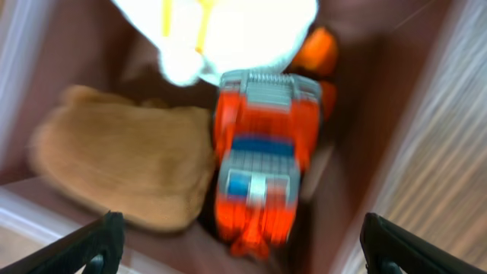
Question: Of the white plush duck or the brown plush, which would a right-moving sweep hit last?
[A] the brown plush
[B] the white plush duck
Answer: B

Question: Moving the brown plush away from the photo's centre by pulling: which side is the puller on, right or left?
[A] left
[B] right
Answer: A

